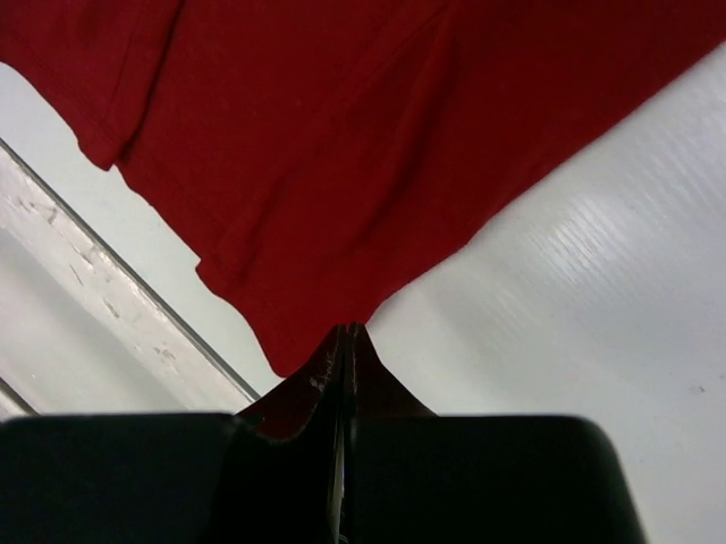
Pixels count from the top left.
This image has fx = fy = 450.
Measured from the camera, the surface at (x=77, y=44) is 22.4 cm away.
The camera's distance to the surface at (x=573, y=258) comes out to 17.1 cm.
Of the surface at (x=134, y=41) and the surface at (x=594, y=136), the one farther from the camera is the surface at (x=134, y=41).
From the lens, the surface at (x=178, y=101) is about 21.6 cm away.
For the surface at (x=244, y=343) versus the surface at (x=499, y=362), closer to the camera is the surface at (x=499, y=362).
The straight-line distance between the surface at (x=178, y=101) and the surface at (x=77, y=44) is 6.4 cm.
